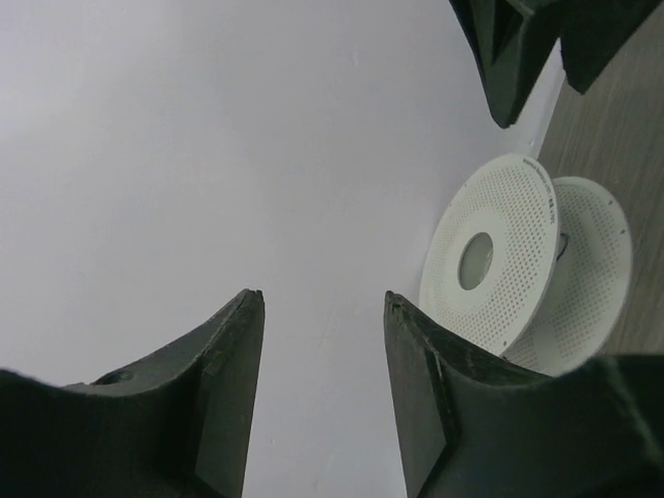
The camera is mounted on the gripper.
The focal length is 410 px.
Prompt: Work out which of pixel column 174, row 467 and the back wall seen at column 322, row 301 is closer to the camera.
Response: Pixel column 174, row 467

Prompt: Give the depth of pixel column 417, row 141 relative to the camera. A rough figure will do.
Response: 45 cm

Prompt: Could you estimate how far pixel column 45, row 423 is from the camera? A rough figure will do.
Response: 4 cm

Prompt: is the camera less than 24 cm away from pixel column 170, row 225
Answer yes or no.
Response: No

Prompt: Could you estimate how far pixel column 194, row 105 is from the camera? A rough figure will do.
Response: 41 cm

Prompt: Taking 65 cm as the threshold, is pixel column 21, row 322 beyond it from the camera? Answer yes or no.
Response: No

